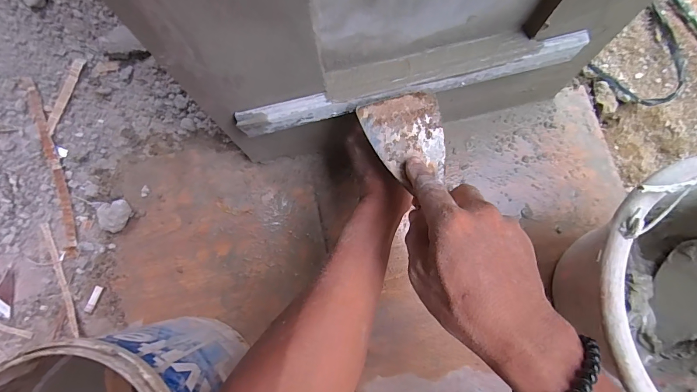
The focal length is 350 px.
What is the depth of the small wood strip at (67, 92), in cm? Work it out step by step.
Edges: (82, 58), (49, 134)
True span: about 10.5 cm
Span in pixels = sqrt((82 - 49)^2 + (134 - 58)^2) = 83 px
Depth = focal length * true span / span in pixels = 350 * 10.5 / 83 = 44.3 cm
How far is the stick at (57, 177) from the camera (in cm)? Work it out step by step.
Edges: (29, 77), (75, 254)
True span: about 22.5 cm
Span in pixels = sqrt((75 - 29)^2 + (254 - 77)^2) = 183 px
Depth = focal length * true span / span in pixels = 350 * 22.5 / 183 = 43.0 cm
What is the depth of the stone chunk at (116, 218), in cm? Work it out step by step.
Edges: (96, 213), (132, 213)
True span: about 4.5 cm
Span in pixels = 132 - 96 = 36 px
Depth = focal length * true span / span in pixels = 350 * 4.5 / 36 = 43.8 cm
